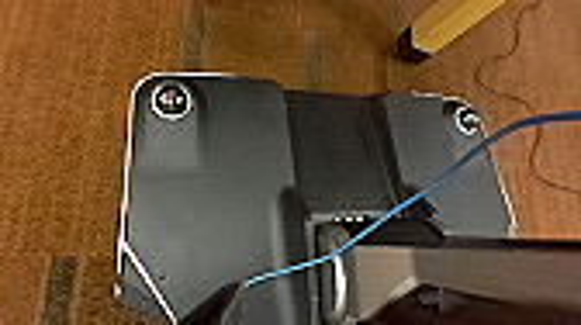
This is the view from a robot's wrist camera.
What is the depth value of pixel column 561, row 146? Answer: ~116.0 centimetres
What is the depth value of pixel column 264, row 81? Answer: ~50.2 centimetres
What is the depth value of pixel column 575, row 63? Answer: ~130.4 centimetres
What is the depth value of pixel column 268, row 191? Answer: ~44.0 centimetres
